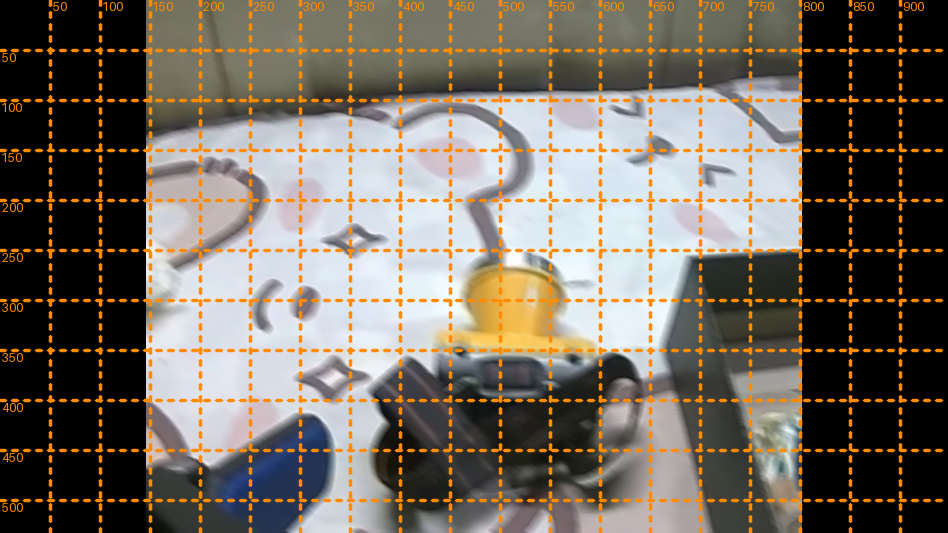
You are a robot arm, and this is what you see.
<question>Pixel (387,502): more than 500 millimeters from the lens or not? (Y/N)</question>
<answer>N.</answer>
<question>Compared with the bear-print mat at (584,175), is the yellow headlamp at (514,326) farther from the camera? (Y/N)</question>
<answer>N.</answer>
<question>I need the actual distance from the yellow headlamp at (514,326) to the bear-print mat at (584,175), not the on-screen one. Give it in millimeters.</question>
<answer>168 millimeters.</answer>
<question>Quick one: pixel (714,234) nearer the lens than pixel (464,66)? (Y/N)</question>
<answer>Y.</answer>
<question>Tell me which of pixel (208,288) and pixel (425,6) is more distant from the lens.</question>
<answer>Pixel (425,6).</answer>
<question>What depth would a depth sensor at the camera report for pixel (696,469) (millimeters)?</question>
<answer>310 millimeters.</answer>
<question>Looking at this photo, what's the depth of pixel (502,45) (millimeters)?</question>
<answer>513 millimeters.</answer>
